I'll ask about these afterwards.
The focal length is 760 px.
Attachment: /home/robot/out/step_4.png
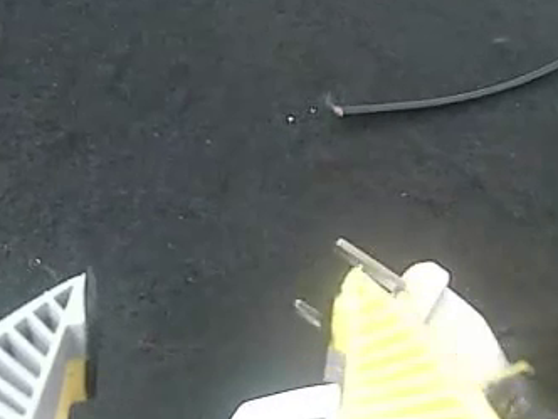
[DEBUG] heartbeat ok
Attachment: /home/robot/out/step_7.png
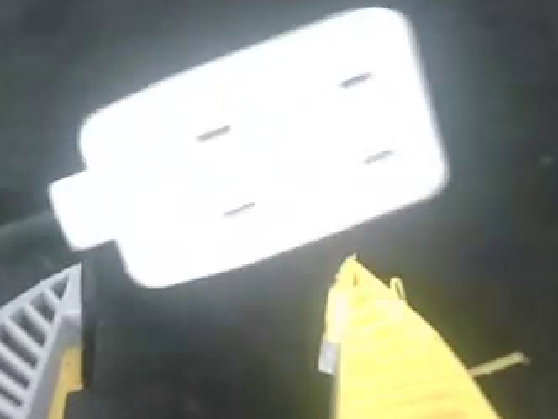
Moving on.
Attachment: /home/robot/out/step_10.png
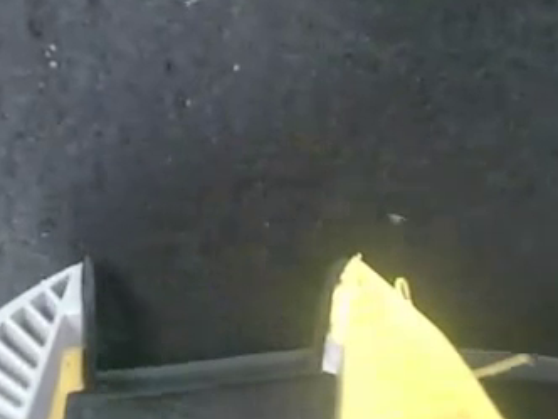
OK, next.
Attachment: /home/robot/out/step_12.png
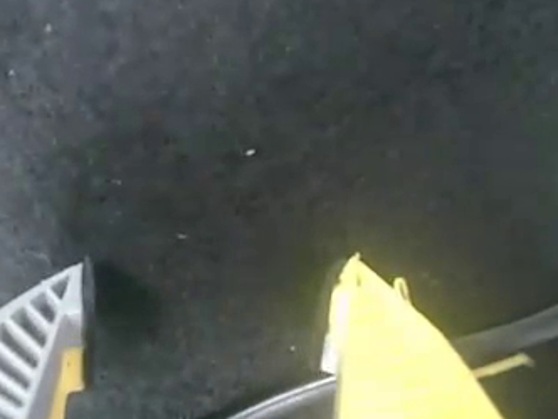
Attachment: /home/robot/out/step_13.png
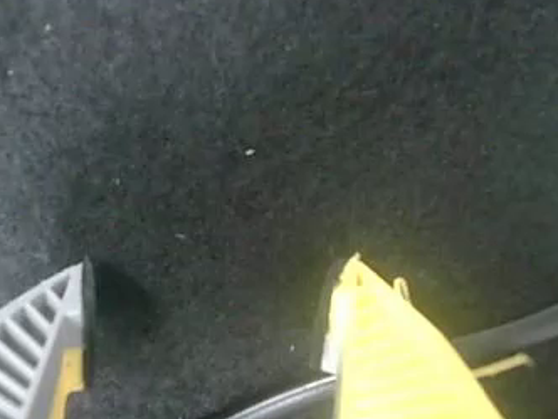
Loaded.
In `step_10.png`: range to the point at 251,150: 12.2 cm.
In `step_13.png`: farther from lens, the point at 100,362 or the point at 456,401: The point at 100,362.
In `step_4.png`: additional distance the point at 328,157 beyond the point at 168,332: 4.6 cm.
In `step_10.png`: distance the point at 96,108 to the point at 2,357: 4.0 cm.
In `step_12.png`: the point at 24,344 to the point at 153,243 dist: 2.9 cm.
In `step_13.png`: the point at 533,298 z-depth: 13.7 cm.
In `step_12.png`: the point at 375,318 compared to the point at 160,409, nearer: The point at 375,318.
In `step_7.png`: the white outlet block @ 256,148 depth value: 12.1 cm.
